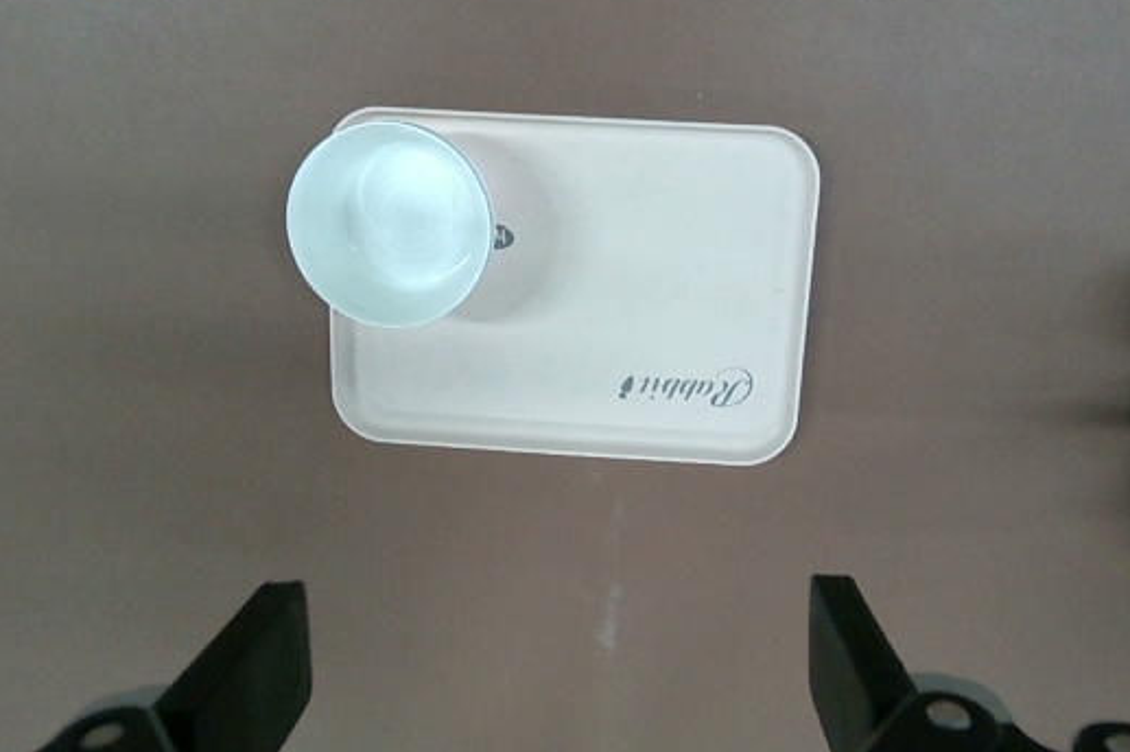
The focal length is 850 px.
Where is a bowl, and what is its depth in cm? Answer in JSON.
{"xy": [387, 219], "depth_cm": 52.9}
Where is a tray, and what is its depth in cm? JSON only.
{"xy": [654, 287], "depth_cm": 54.5}
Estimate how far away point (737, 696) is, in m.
0.60
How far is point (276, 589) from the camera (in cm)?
14.4
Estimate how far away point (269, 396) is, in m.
0.57
